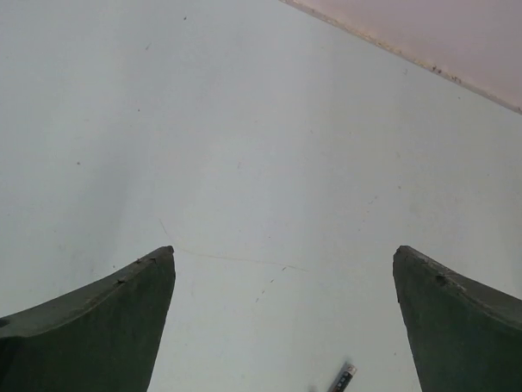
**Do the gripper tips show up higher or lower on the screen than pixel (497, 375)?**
Higher.

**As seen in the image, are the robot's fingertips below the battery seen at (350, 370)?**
No.

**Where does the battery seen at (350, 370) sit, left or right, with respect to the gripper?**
Right.

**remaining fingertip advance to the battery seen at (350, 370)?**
3.8cm.

